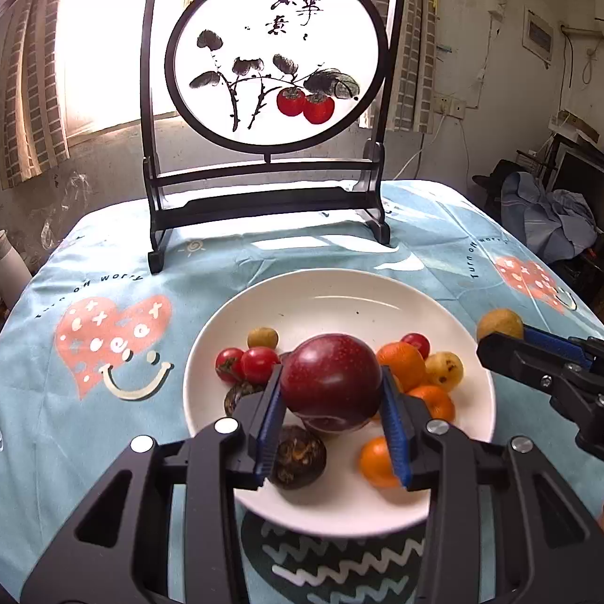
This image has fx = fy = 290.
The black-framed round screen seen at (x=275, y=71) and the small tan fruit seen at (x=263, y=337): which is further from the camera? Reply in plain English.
Given the black-framed round screen seen at (x=275, y=71) and the small tan fruit seen at (x=263, y=337), the farther one from the lens is the black-framed round screen.
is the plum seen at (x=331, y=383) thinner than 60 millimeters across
yes
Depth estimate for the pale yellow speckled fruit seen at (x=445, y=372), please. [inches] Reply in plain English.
From where the picture was taken, the pale yellow speckled fruit seen at (x=445, y=372) is about 8.6 inches away.
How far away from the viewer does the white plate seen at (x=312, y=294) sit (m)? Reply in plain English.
The depth of the white plate seen at (x=312, y=294) is 0.305 meters.
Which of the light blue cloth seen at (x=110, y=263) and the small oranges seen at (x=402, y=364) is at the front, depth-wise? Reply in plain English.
Comparing the light blue cloth seen at (x=110, y=263) with the small oranges seen at (x=402, y=364), the nearer to the camera is the small oranges.
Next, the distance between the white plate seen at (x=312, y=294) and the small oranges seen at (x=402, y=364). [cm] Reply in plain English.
The distance from the white plate seen at (x=312, y=294) to the small oranges seen at (x=402, y=364) is 13.0 centimeters.
